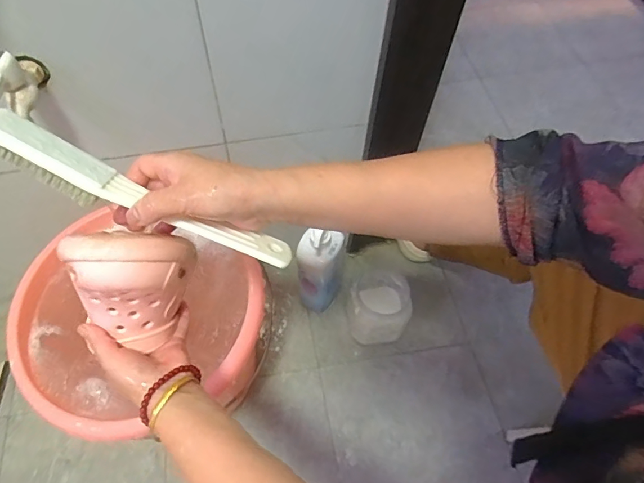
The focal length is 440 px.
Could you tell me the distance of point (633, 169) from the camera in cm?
27.8

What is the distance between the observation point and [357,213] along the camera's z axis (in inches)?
13.30

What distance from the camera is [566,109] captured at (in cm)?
132.1

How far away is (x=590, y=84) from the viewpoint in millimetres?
1356

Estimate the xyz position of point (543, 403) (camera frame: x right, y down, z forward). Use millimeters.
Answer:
(400, 295, 854)

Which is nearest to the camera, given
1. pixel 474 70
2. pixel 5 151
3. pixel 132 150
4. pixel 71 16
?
pixel 5 151

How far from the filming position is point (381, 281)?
2.999 feet

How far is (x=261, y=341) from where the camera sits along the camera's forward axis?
0.895 metres

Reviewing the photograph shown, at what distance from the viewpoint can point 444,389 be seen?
0.878m

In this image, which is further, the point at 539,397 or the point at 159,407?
the point at 539,397

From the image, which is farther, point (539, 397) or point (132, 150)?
point (539, 397)

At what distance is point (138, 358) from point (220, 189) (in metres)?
0.196

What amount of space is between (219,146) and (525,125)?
972mm

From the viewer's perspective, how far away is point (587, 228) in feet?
0.998

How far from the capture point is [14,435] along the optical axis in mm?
832

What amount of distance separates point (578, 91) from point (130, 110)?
126.5cm

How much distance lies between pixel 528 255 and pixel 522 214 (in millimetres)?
39

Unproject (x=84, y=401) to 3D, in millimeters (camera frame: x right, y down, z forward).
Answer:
(-296, 199, 526)

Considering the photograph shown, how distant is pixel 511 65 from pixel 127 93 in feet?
3.887

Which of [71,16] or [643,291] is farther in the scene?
[71,16]

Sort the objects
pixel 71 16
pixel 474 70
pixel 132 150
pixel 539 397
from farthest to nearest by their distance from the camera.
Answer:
pixel 474 70 → pixel 539 397 → pixel 132 150 → pixel 71 16

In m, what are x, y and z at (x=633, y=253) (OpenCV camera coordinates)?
(0.191, 0.007, 0.295)

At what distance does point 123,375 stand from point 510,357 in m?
0.759
